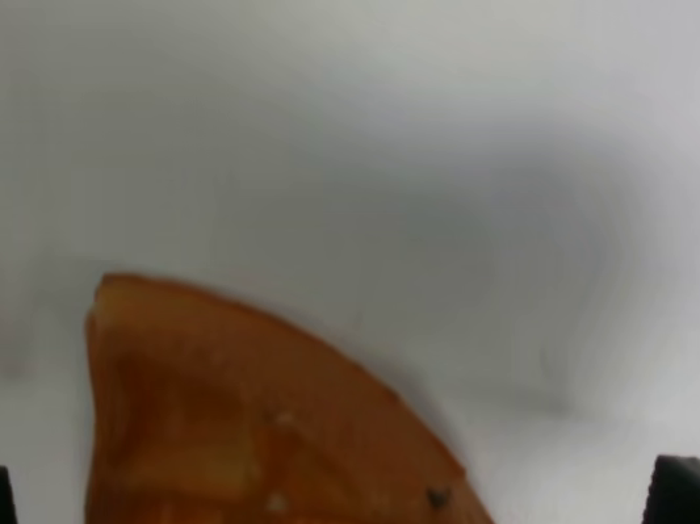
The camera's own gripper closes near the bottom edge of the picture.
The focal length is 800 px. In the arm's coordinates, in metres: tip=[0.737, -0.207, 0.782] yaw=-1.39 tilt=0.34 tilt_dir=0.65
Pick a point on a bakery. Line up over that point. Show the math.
Bakery: pixel (285, 487)
Going straight down, the gripper lands at: (342, 515)
Error right in the image ~ -0.008 m
Error up in the image ~ 0.005 m
Image right, in the arm's axes = (cos(yaw), sin(yaw)) = (cos(-1.39), sin(-1.39)) = (0.180, -0.984)
Image up, in the arm's axes = (-sin(yaw), cos(yaw)) = (0.984, 0.180)
Move = error right * image right + error up * image up = -0.008 * (0.180, -0.984) + 0.005 * (0.984, 0.180) = (0.003, 0.009) m
New position = tip + move = (0.737, -0.207) + (0.003, 0.009) = (0.740, -0.198) m
Distance to move = sqrt(0.003**2 + 0.009**2) = 0.009 m
Lined up to begin with (within 0.02 m)? 0.009 < 0.02, so yes
